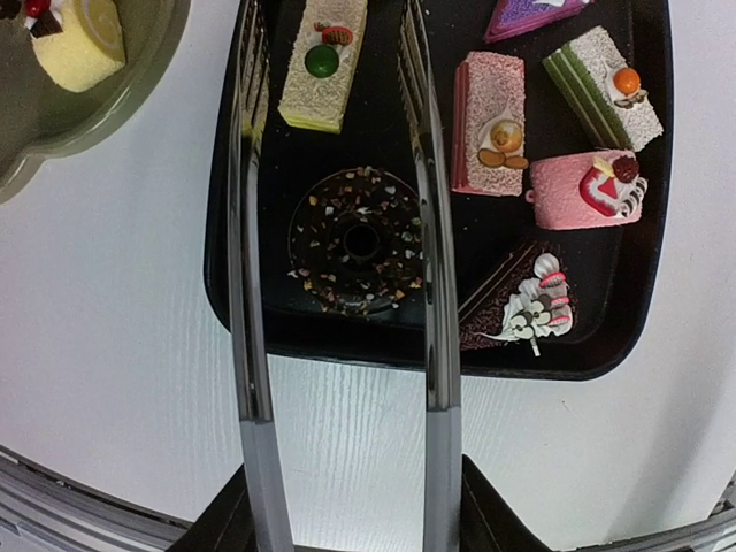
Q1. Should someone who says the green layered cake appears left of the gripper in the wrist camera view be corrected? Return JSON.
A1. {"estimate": "yes"}

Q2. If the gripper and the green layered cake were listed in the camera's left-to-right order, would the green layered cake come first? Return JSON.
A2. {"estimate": "no"}

